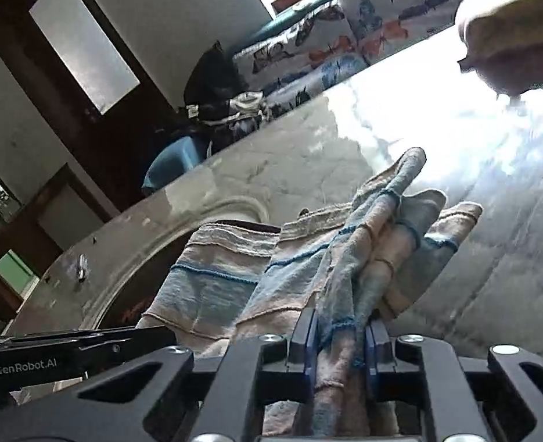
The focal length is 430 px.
Is the surface at 319,34 more in the foreground than the surface at 225,27?
Yes.
Is the surface at 31,246 more in the foreground than the surface at 214,196?
No.
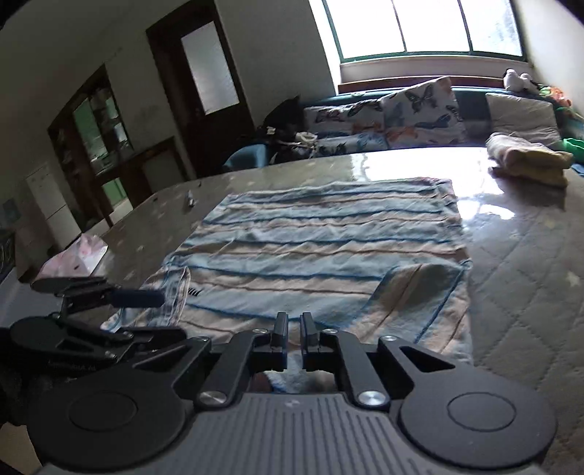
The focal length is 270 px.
Is the surface at 481,61 more in the foreground than the surface at 303,209?
No.
Is the surface at 323,53 more in the foreground than the surface at 192,280?
No.
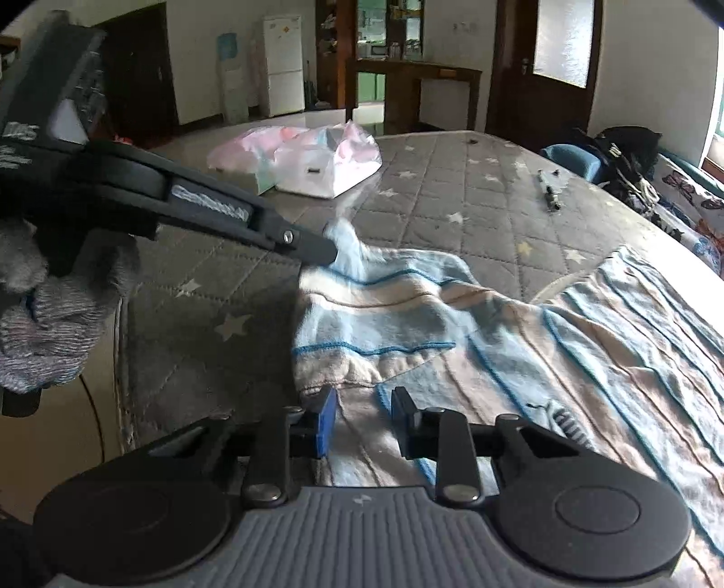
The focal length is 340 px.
Is the surface at 407,120 more in the foreground than the surface at 403,267?
No.
Is the surface at 164,84 more in the foreground than the surface at 225,190?
No.
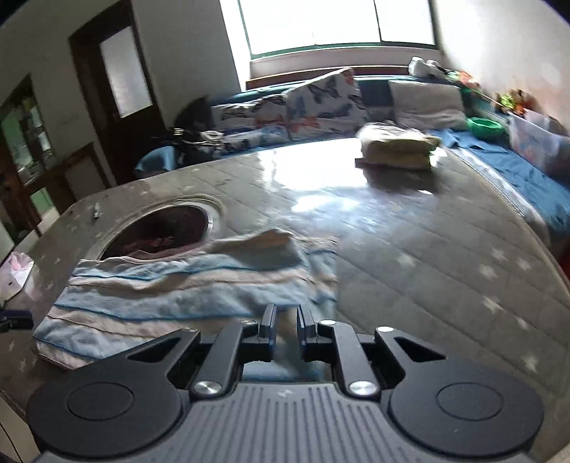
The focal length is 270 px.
Is the surface at 242,217 more in the foreground than the surface at 258,95?
Yes.
Is the surface at 209,274 more in the foreground than the surface at 83,173?
Yes.
